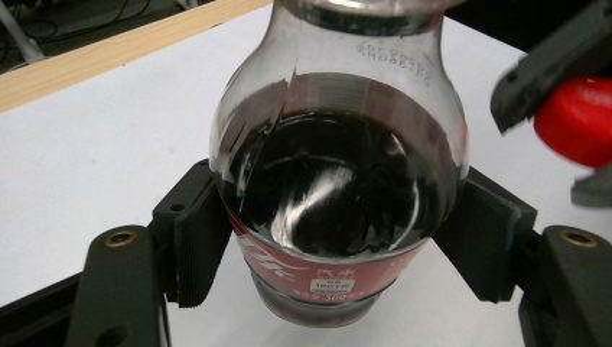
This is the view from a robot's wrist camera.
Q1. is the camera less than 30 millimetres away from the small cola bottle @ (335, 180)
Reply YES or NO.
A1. NO

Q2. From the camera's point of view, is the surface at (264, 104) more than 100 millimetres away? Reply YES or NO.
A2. NO

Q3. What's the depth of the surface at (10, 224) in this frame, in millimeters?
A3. 226 millimetres

